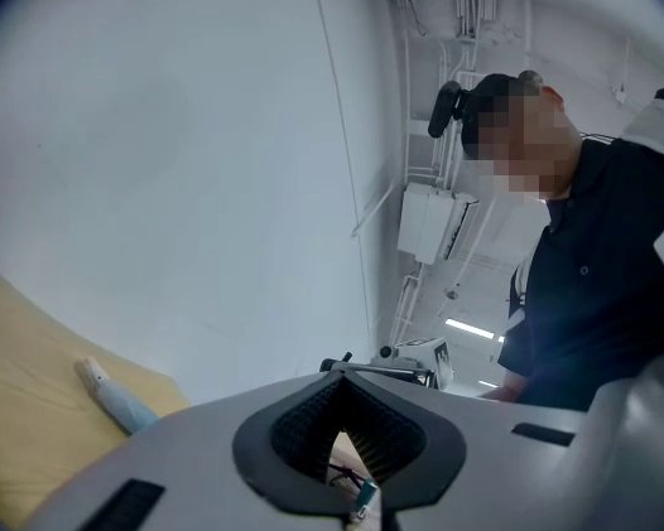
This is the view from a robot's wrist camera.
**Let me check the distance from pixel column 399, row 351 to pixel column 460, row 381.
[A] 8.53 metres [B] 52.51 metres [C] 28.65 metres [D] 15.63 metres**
A

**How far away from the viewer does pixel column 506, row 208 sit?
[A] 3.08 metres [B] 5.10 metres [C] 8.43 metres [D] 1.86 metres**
D

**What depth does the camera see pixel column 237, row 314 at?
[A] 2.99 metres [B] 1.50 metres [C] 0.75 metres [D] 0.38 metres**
C

